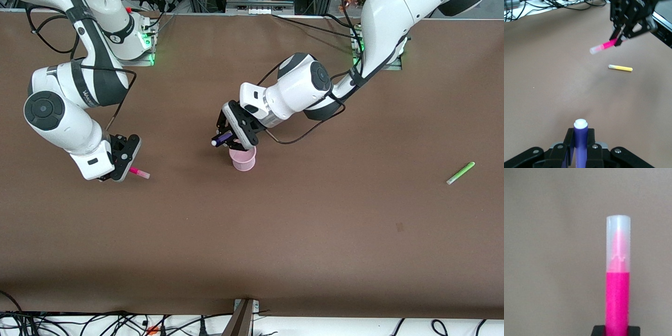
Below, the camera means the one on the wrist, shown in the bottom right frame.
Query: What depth would a depth sensor at the camera report for the pen located at [618, 290]? A rough figure will do.
Result: about 6 in
Query: Length of the straight line joining the pen located at [618, 290] and the spot at [595, 324]? A rough figure will do.
Result: about 10 in
Query: Work out which of the spot at [610, 329] and the spot at [543, 198] is closer to the camera.
Result: the spot at [610, 329]
Query: Estimate the real-world distance between the spot at [610, 329] and the spot at [543, 198]. A rough figure will do.
Result: about 10 in
Query: How far is the spot at [595, 324] from me, looking through this camera? A rough figure will do.
Result: about 15 in
Query: Check whether the distance from the camera to the spot at [555, 235] is below 30 in.
Result: yes
